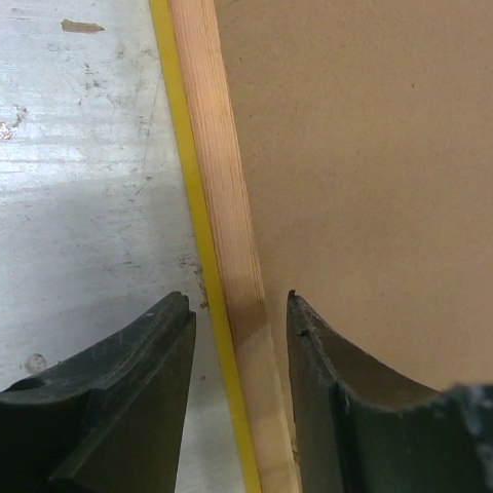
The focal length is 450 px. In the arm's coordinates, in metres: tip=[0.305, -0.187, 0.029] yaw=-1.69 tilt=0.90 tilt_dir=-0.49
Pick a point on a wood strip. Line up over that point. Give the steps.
Wood strip: at (195, 25)
Where the gripper would land: (224, 296)
Offset right in the image ≈ -0.013 m
Offset up in the image ≈ 0.091 m
Image right, in the arm's axes = (cos(yaw), sin(yaw)) = (cos(-1.69), sin(-1.69)) = (-0.119, -0.993)
Image up, in the arm's axes = (-sin(yaw), cos(yaw)) = (0.993, -0.119)
Move = offset right · image right + offset up · image up = -0.013 · (-0.119, -0.993) + 0.091 · (0.993, -0.119) = (0.092, 0.002) m
Target = tip + move = (0.305, -0.187) + (0.092, 0.002) = (0.397, -0.185) m
Length of the move = √(0.092² + 0.002²) = 0.092 m
Lined up already (within 0.02 m)? 0.092 ≥ 0.02, so no
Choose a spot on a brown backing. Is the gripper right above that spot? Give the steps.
Brown backing: at (461, 128)
Where the gripper would land: (224, 296)
Offset right in the image ≈ 0.117 m
Offset up in the image ≈ 0.072 m
Image right, in the arm's axes = (cos(yaw), sin(yaw)) = (cos(-1.69), sin(-1.69)) = (-0.119, -0.993)
Image up, in the arm's axes = (-sin(yaw), cos(yaw)) = (0.993, -0.119)
Move = offset right · image right + offset up · image up = 0.117 · (-0.119, -0.993) + 0.072 · (0.993, -0.119) = (0.058, -0.125) m
Target = tip + move = (0.305, -0.187) + (0.058, -0.125) = (0.363, -0.312) m
Length of the move = √(0.058² + (-0.125)²) = 0.138 m
Lined up (within 0.02 m)? 0.138 ≥ 0.02, so no
